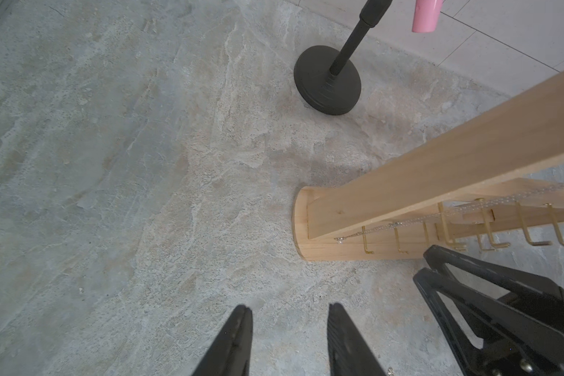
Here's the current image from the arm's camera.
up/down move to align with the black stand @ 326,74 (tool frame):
0.044m up
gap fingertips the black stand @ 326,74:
0.343m
